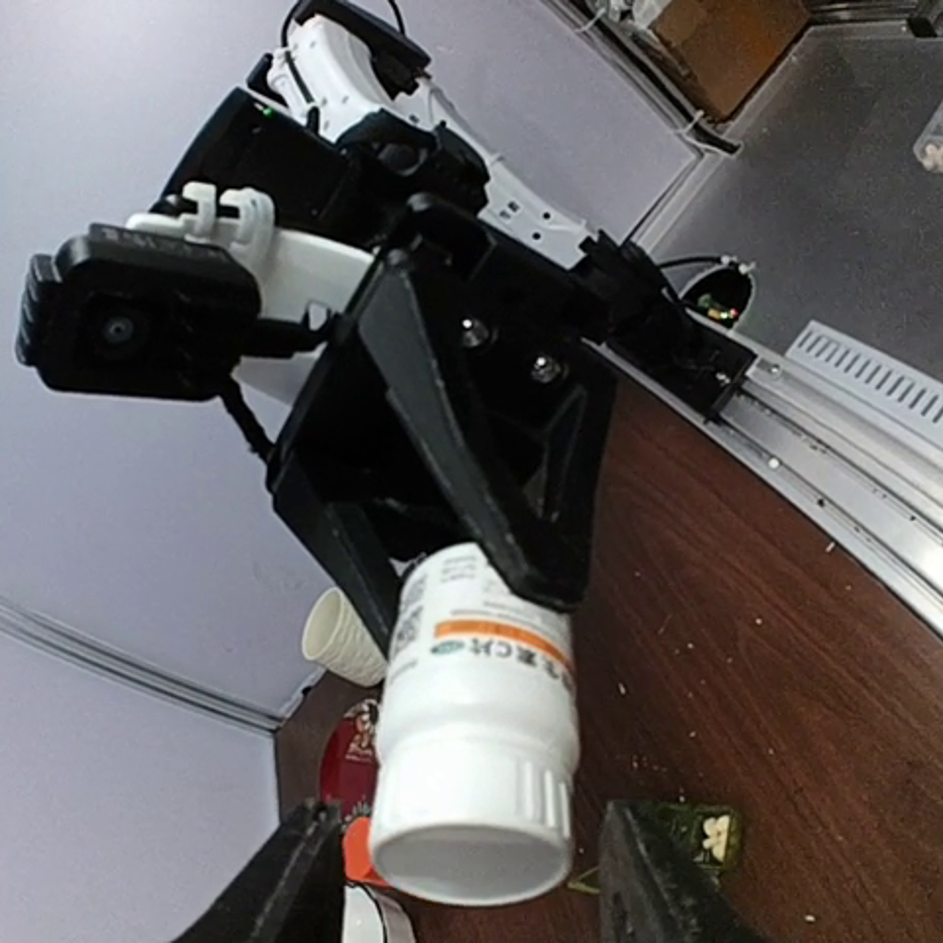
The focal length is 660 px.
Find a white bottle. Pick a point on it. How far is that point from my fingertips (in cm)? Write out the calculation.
Where the fingertips would meet: at (473, 834), depth ≈ 9.3 cm
White bottle: at (476, 721), depth ≈ 8.8 cm
Forward = object depth − fingertip depth = 8.8 − 9.3 = -0.5 cm
Right of the fingertips ≈ 0.0 cm
Down from the fingertips ≈ -2.1 cm
Distance = √(forward² + right² + down²) = √((-0.5)² + 0.0² + (-2.1)²) = 2.2 cm
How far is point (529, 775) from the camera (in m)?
0.083
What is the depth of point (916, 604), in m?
0.319
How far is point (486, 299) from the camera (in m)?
0.152
